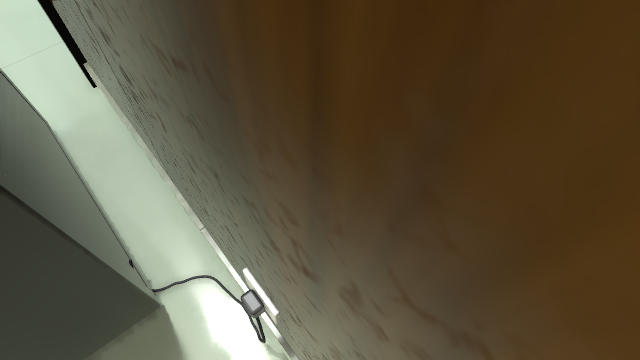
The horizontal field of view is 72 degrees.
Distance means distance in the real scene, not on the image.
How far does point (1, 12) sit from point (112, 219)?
31.82 inches

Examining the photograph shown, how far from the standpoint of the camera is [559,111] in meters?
0.065

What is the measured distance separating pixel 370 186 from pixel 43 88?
134.9 centimetres

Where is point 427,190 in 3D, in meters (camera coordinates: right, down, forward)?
(0.027, 0.003, 0.109)

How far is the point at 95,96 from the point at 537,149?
132.7 cm

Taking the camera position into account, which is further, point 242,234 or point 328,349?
point 242,234

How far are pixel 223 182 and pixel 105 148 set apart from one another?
2.942ft

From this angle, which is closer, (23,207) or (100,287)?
(23,207)

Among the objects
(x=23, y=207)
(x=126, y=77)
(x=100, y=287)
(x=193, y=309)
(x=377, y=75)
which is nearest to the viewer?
(x=377, y=75)

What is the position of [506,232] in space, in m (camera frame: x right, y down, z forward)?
(0.039, 0.011, 0.092)

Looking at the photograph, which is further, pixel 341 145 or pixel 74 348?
pixel 74 348

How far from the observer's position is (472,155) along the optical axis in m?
0.087

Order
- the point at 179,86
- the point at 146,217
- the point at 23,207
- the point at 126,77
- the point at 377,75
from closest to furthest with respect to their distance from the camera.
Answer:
the point at 377,75, the point at 179,86, the point at 23,207, the point at 126,77, the point at 146,217

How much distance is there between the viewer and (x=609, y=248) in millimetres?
72

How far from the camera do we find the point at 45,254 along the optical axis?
0.536 metres

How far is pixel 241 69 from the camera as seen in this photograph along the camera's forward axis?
0.568ft

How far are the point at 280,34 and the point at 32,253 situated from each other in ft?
1.728

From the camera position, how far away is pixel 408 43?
0.084 m

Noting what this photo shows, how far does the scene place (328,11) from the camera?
101 mm

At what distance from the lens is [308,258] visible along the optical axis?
0.267 m

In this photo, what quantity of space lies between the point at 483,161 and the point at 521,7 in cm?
3.2

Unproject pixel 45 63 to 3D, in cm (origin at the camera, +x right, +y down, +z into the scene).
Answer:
(-78.2, -33.2, 124.6)

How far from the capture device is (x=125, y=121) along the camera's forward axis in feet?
3.489
